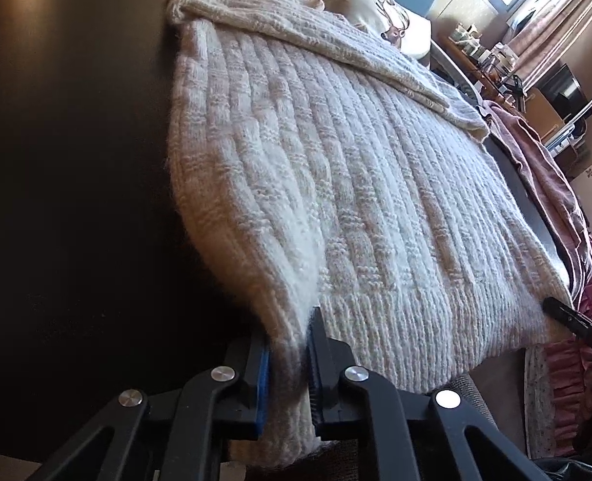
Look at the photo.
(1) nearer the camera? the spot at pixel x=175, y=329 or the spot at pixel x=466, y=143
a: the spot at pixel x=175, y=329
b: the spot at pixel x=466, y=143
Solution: a
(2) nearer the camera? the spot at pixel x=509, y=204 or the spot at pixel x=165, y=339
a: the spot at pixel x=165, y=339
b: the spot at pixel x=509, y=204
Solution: a
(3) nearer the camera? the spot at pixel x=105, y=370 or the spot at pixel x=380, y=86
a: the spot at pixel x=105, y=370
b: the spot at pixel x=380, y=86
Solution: a
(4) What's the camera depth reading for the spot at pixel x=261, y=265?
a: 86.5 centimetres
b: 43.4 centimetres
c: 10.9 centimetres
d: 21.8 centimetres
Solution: c
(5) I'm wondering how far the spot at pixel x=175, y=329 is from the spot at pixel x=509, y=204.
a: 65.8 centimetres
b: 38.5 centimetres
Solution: b
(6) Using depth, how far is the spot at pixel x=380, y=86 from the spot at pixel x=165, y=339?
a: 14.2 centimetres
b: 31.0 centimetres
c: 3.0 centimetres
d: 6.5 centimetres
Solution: b
